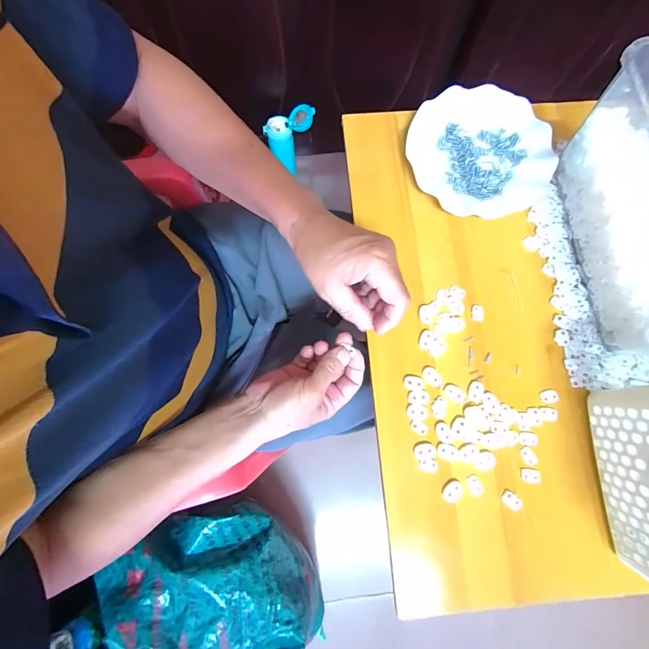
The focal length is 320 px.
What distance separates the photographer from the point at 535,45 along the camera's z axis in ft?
2.322

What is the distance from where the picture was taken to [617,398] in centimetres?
32.4

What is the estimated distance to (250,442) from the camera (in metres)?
0.310

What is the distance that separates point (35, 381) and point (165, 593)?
0.532m

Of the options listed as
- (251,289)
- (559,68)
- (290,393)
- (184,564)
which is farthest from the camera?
(559,68)

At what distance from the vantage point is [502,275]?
0.403 metres

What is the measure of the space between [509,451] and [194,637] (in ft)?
1.815

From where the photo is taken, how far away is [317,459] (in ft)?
3.042

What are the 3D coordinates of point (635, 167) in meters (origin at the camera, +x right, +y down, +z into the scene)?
(0.298, -0.151, 0.309)

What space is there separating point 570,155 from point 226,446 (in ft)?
1.663

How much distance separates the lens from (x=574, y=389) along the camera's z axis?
37.2 centimetres

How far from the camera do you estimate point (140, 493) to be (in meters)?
0.296

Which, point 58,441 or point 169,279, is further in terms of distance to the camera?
point 169,279

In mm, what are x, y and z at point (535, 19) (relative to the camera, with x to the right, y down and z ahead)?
(435, -628, 666)

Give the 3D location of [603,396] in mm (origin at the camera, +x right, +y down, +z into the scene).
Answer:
(294, 76, 341)

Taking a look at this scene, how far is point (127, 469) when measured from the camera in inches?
12.04

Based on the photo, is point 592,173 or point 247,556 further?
point 247,556

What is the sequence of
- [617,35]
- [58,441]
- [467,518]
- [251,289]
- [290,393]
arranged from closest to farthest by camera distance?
[58,441] → [290,393] → [467,518] → [251,289] → [617,35]

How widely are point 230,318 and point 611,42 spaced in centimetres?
95.9

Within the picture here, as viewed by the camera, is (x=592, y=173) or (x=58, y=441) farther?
(x=592, y=173)

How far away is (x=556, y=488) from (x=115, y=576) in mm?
705

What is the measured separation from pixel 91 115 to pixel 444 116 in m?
0.401

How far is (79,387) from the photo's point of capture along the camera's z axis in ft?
0.688
